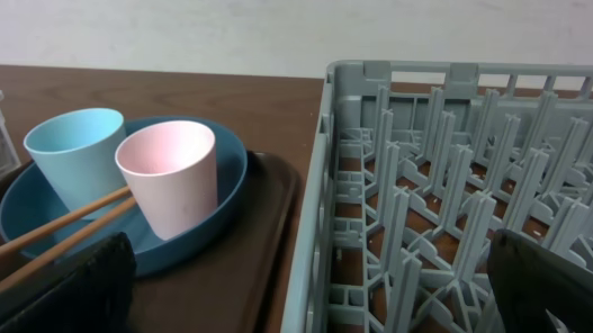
Input: Could the fingertips reach the plate at (32, 205) by traveling at most 780 mm in a straight line?
A: Yes B: No
Output: A
Input: Straight-line distance from the fingertips of the gripper to the pinkish-white cup: at most 350 mm?
A: No B: Yes
Output: B
